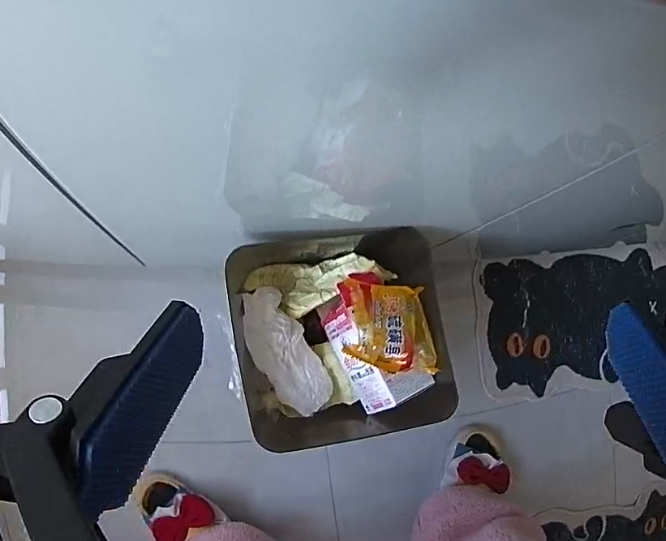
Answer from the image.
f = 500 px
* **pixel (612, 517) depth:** 87.7 centimetres
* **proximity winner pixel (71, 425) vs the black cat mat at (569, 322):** Pixel (71, 425)
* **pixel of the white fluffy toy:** Not visible
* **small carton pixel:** (363, 371)
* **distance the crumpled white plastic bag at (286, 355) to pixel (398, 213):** 18.7 centimetres
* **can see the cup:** No
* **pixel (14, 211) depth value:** 37.5 centimetres
